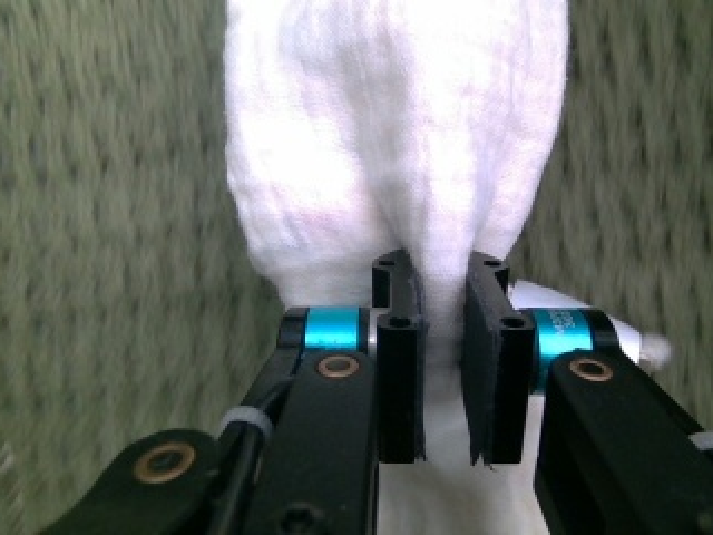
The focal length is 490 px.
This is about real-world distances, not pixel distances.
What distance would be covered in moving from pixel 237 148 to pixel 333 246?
0.093 ft

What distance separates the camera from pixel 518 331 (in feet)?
0.245

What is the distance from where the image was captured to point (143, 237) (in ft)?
0.482

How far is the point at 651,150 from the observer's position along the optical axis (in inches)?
4.89

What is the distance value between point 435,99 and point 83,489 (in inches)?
6.16

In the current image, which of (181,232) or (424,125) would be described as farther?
(181,232)

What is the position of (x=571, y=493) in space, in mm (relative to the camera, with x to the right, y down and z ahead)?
(30, 32, 65)

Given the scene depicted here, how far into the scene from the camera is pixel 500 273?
9.2cm

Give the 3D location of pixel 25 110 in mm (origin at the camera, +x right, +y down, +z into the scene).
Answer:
(-96, -46, 147)

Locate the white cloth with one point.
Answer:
(397,134)

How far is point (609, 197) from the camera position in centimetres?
12.8

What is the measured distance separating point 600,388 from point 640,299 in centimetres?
7.9

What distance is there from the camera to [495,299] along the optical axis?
0.084m

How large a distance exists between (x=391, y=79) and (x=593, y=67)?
2.74 inches

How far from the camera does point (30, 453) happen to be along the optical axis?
0.157 meters

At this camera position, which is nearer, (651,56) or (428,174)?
(428,174)

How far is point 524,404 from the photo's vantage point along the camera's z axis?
78mm

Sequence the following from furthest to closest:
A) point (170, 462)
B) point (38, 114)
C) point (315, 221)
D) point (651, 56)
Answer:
point (38, 114)
point (651, 56)
point (315, 221)
point (170, 462)
